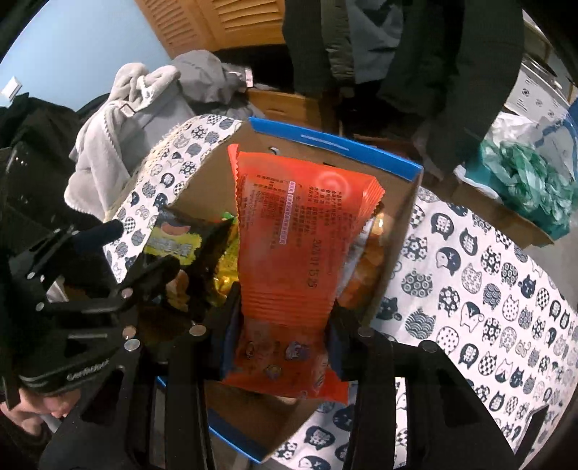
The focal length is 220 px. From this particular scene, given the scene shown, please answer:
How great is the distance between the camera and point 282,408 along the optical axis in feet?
0.684

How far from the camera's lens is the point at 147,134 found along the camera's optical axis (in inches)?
16.42

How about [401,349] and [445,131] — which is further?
[445,131]

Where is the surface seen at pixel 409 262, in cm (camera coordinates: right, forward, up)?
(16.2, 24.3, -3.6)

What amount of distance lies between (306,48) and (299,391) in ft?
1.970

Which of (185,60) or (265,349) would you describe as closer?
(265,349)

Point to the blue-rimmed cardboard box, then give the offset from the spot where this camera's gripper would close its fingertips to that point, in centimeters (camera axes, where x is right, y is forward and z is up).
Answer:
(336, 143), offset (6.0, 9.2, 13.4)

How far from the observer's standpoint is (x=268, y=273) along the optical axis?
99 millimetres

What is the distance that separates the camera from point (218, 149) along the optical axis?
25.2 centimetres

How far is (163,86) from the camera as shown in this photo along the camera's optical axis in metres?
0.359

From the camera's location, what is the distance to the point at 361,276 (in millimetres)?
187

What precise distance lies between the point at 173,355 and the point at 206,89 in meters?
0.779

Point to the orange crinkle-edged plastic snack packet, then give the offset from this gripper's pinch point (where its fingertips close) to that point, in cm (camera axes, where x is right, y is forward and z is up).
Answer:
(296, 253), offset (0.6, -3.1, 2.8)

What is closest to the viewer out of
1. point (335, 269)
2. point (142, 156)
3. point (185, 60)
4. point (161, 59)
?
point (335, 269)

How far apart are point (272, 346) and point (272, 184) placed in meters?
0.078

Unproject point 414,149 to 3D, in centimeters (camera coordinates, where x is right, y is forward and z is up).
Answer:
(41.7, 56.4, 26.3)

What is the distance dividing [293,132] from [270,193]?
17.7 centimetres

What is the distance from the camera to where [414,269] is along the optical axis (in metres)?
0.237

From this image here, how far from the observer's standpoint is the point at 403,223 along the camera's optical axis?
183 millimetres
